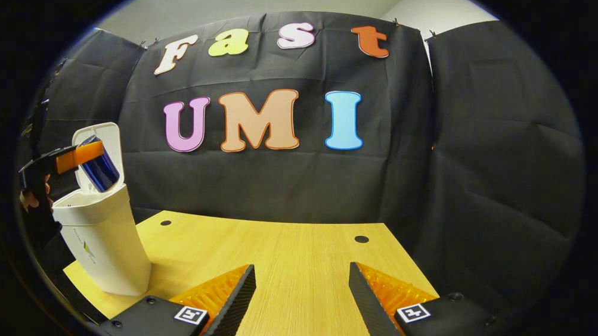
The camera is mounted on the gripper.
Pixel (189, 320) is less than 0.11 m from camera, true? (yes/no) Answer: yes
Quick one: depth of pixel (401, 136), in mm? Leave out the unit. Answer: 805
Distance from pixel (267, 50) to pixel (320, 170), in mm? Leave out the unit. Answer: 737
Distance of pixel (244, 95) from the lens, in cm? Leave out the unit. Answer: 83.4
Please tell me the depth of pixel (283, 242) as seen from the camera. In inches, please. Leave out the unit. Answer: 24.0
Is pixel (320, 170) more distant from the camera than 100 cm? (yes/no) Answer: no
